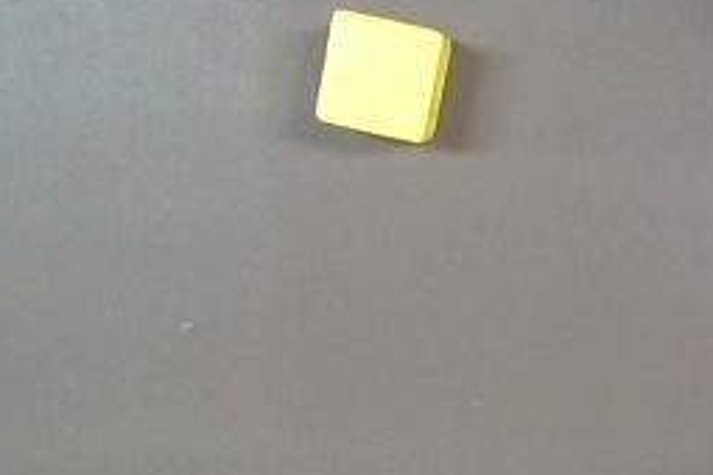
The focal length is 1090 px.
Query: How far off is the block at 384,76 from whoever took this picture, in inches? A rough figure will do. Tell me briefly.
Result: The range from the camera to the block at 384,76 is 19 in.
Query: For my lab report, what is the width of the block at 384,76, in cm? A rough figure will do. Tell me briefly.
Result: The real width of the block at 384,76 is roughly 6 cm.
